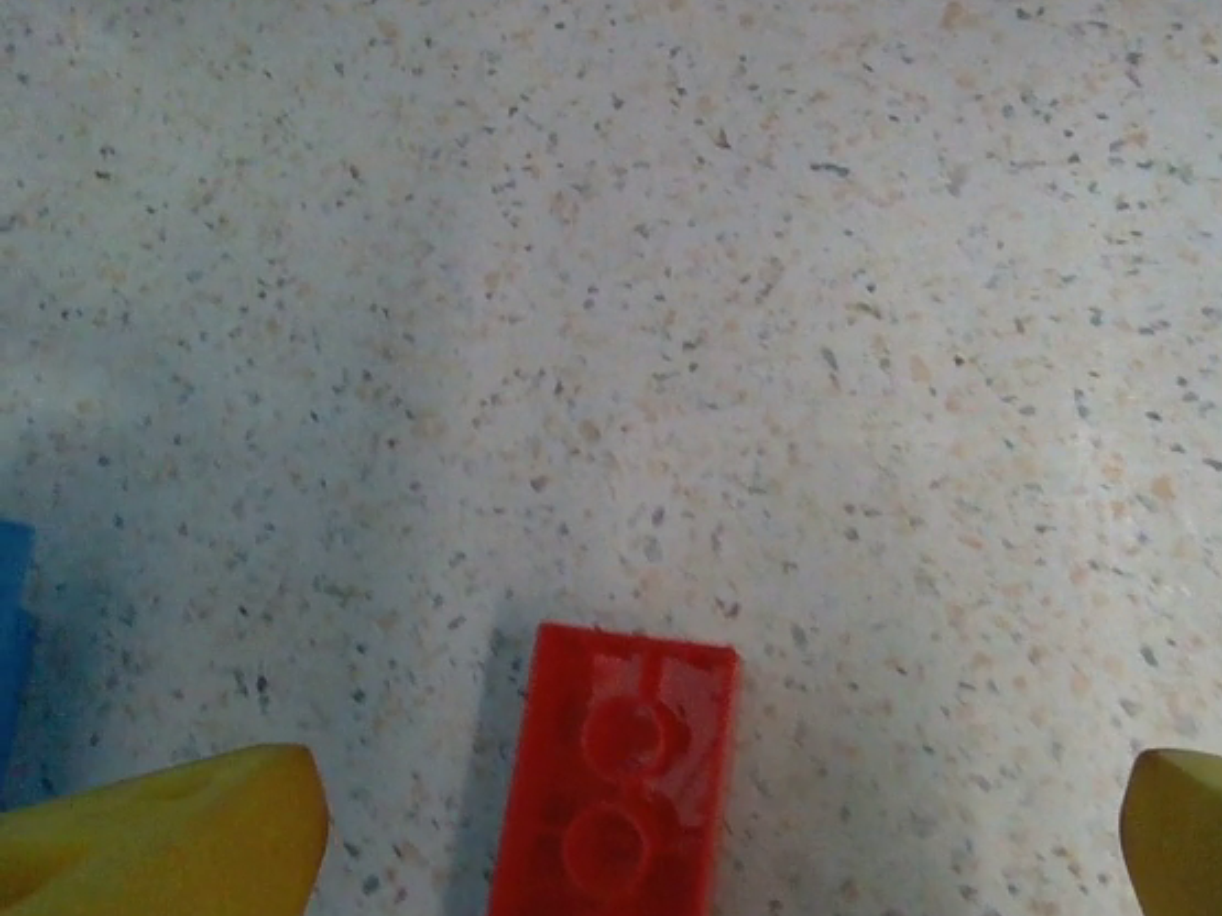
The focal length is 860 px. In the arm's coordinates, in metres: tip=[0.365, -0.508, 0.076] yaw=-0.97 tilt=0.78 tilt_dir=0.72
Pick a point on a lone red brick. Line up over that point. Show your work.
Lone red brick: pixel (606, 831)
Going straight down, the gripper lands at: (758, 775)
Error right in the image ≈ -0.021 m
Error up in the image ≈ -0.007 m
Image right, in the arm's axes = (cos(yaw), sin(yaw)) = (cos(-0.97), sin(-0.97)) = (0.565, -0.825)
Image up, in the arm's axes = (-sin(yaw), cos(yaw)) = (0.825, 0.565)
Move = error right × image right + error up × image up = -0.021 × (0.565, -0.825) + (-0.007) × (0.825, 0.565) = (-0.018, 0.013) m
Goal = tip + move = (0.365, -0.508) + (-0.018, 0.013) = (0.347, -0.495) m
Length of the move = √((-0.018)² + 0.013²) = 0.022 m
Lined up to begin with (within 0.02 m)? 0.022 ≥ 0.02, so no
